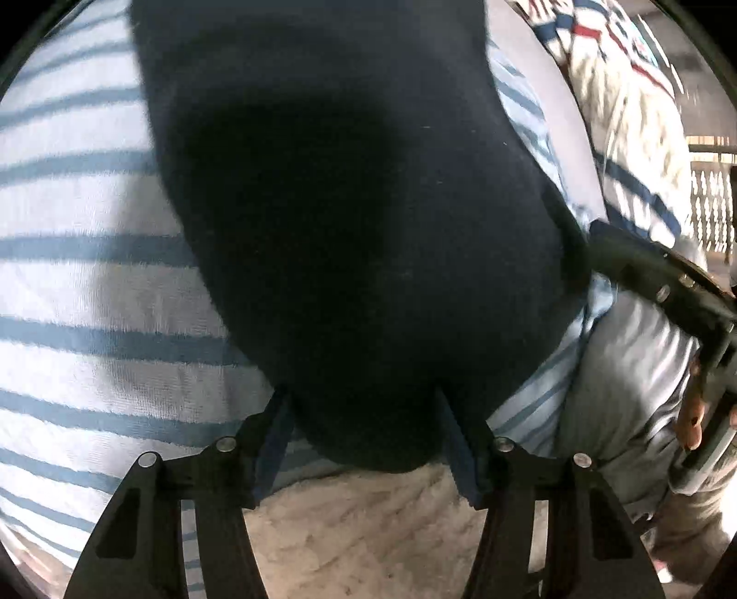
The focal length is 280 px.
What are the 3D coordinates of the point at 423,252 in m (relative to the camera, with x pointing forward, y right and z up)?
(0.135, 0.028, 0.029)

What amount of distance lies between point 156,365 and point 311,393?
70 millimetres

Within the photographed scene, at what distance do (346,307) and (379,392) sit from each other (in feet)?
0.144

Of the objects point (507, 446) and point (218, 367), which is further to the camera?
point (218, 367)

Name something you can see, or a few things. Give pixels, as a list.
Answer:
- blue-and-white striped garment [83,286]
- patterned quilt [613,83]
- fleecy blanket [369,530]

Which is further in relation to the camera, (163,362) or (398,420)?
(398,420)

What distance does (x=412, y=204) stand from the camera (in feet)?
0.426

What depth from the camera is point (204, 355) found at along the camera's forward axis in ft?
0.338

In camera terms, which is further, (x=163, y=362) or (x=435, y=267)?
(x=435, y=267)

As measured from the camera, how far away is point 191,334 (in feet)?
0.328

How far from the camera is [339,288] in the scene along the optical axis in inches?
4.74

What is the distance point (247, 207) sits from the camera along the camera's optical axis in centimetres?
10.2

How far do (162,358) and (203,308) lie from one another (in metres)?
0.028

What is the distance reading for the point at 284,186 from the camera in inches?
4.20

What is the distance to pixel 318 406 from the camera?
121 mm

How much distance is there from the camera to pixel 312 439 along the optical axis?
125 mm

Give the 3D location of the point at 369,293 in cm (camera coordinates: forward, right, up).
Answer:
(12.5, 0.2, 0.8)

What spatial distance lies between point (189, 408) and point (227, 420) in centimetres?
1.9
